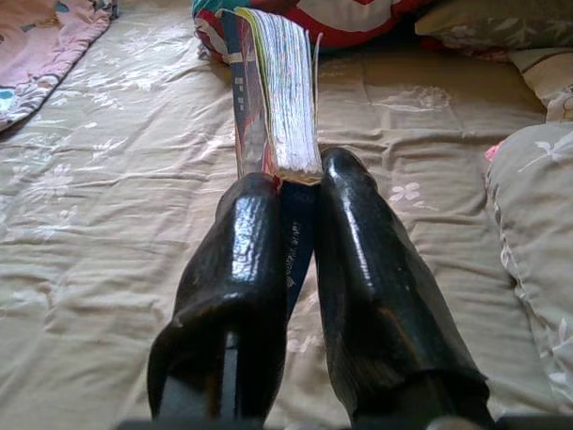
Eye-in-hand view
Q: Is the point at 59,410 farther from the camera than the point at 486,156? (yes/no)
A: No
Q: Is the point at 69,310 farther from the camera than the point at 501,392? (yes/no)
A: Yes
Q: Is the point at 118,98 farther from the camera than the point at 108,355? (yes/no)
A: Yes
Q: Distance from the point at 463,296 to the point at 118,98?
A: 73.9 cm
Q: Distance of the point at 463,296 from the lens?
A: 42.8 cm
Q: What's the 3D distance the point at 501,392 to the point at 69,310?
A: 47.1 cm
